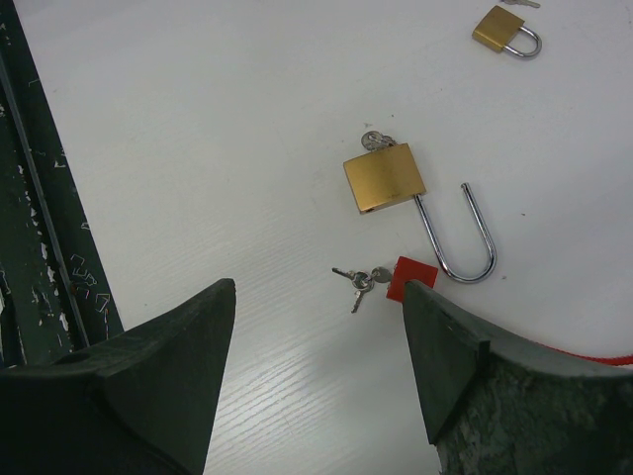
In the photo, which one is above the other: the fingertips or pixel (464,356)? the fingertips
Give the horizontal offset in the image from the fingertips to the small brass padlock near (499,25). 16.2 centimeters to the right
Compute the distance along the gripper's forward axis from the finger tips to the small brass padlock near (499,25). 29.1 centimeters
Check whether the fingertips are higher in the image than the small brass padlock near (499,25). no
